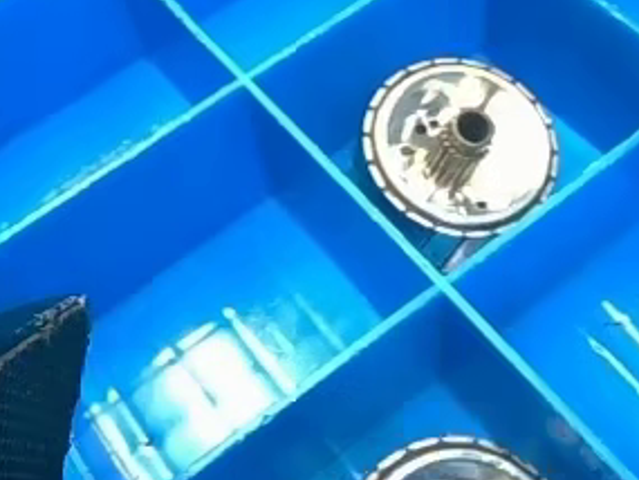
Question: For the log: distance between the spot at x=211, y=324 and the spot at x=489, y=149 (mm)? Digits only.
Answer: 60

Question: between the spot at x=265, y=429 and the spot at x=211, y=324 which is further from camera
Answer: spot at x=211, y=324

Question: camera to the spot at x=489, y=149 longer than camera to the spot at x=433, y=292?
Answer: yep

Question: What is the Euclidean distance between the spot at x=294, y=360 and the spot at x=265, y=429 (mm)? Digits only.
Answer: 37

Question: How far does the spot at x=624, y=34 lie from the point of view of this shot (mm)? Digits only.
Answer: 152

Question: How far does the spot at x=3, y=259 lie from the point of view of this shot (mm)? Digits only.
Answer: 145

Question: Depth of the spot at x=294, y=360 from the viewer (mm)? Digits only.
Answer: 163

